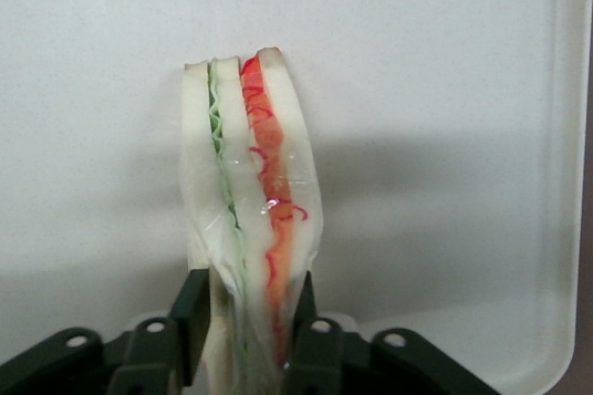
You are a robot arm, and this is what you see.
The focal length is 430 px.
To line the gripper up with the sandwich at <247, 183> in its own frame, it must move 1.7 inches up.
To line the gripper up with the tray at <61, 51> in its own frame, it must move 3.7 inches up.
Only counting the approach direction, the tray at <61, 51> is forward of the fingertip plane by 2.0 inches.
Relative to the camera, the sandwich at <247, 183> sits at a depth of 6.3 inches.
